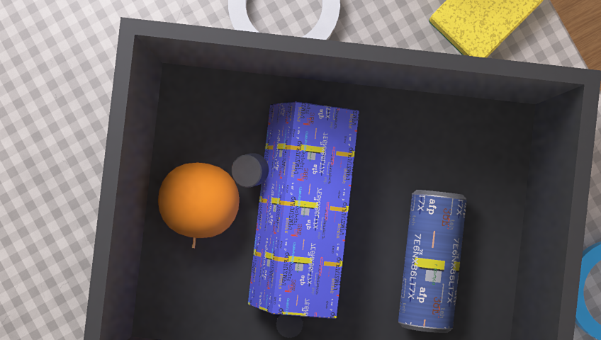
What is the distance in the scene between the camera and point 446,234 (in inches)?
47.79

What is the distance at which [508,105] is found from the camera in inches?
49.95

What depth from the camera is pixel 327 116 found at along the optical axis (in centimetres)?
118.9

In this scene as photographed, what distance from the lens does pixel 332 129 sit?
3.909 ft

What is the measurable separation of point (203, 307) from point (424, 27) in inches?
13.99

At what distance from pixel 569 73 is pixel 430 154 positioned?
0.243 metres

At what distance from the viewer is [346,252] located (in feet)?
4.150

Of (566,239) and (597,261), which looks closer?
(566,239)

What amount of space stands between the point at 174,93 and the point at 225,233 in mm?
148

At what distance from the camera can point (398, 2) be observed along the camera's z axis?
4.180ft

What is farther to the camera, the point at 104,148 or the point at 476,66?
the point at 104,148

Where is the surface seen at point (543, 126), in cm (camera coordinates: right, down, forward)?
(23.1, -4.2, 121.4)

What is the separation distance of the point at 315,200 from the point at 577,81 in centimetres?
27.3

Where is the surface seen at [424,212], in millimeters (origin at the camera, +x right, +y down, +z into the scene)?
(119, 41, 1217)

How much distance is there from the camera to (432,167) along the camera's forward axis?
126.7cm

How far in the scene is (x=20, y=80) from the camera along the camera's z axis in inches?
50.06

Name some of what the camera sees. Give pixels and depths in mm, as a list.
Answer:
- box (303,210): 1183 mm
- cap (289,325): 1247 mm
